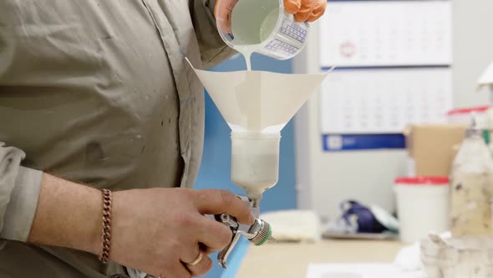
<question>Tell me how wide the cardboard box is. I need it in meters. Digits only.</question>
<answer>0.16</answer>
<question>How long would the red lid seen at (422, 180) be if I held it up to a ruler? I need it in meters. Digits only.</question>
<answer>0.11</answer>
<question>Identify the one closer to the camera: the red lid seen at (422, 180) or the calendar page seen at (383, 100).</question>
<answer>red lid</answer>
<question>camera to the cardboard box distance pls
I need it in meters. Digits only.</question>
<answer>1.92</answer>
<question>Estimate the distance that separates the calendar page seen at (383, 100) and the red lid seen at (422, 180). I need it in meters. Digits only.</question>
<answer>0.37</answer>
